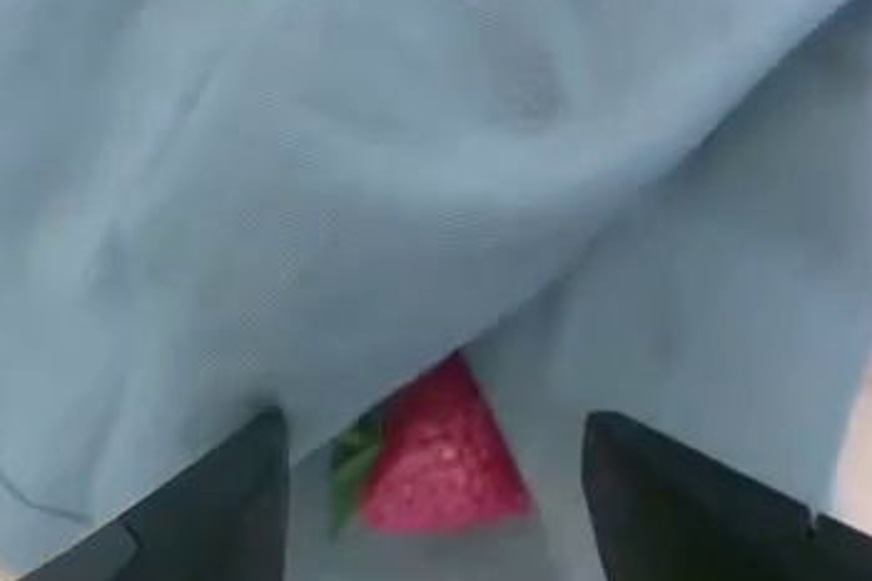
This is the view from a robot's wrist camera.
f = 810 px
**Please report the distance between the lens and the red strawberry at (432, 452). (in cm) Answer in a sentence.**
From where the picture was taken, the red strawberry at (432, 452) is about 12.5 cm away.

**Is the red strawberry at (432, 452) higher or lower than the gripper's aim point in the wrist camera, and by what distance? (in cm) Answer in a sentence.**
In the wrist camera image, the vertical offset of the red strawberry at (432, 452) from the gripper's pointing line is 0.9 cm down.

